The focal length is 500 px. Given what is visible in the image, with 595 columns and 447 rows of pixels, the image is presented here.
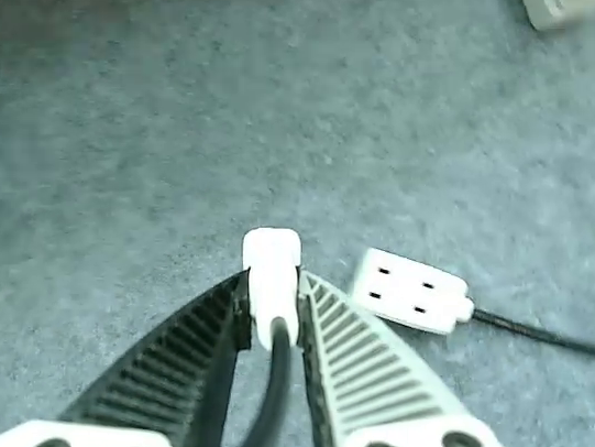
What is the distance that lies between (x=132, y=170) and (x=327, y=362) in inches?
7.73

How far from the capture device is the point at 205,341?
0.338 ft

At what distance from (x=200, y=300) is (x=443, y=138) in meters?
0.178

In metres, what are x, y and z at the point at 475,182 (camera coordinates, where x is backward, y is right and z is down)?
(-0.252, 0.089, -0.021)

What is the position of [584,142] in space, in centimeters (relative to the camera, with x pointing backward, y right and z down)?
(-25.0, 14.1, -4.0)

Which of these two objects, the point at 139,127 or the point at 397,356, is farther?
the point at 139,127

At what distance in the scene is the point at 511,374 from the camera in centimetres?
24.9

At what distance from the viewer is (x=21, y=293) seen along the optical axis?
0.854ft

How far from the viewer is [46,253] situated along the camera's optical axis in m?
0.260

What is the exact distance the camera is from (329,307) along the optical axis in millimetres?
114

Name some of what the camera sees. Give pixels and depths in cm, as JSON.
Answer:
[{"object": "white outlet socket", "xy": [411, 291], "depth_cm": 23.2}, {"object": "white two-prong plug", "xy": [272, 253], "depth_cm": 13.0}]

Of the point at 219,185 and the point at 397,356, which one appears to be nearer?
the point at 397,356

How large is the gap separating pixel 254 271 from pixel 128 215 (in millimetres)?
154

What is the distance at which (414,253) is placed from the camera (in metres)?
0.252

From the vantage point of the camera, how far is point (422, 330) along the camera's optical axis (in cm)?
25.1

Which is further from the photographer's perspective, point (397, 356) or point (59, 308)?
point (59, 308)

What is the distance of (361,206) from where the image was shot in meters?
0.254

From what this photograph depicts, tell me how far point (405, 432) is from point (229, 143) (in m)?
0.203
